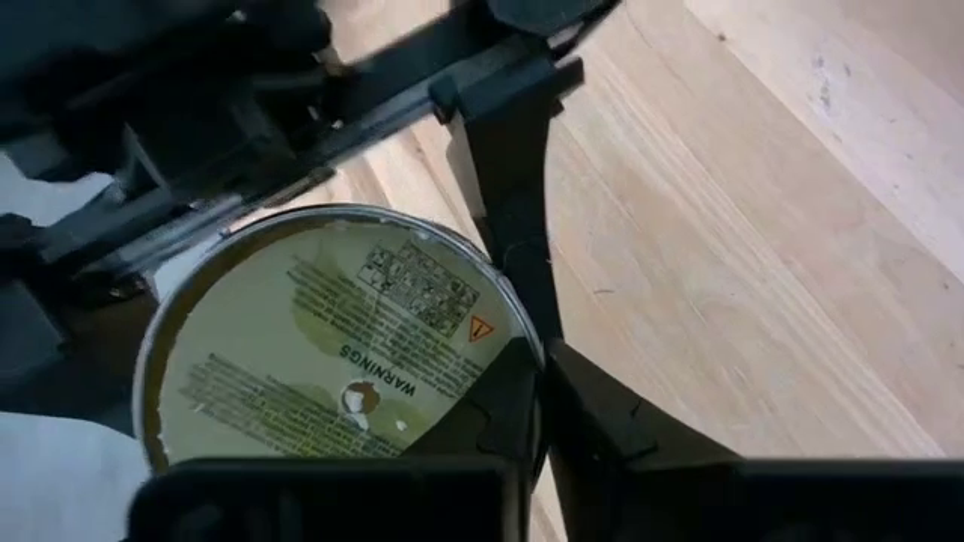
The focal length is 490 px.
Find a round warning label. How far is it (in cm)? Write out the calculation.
Location: (342, 336)
Edge pixels: (174, 343), (515, 336)
Span in pixels = √((515 - 174)² + (343 - 336)²) = 341 px
Real span ≈ 7.4 cm
Depth = focal length · real span / span in pixels = 490 · 7.4 / 341 = 10.6 cm
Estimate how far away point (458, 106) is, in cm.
10.2
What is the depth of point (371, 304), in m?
0.107
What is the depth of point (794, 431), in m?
0.238
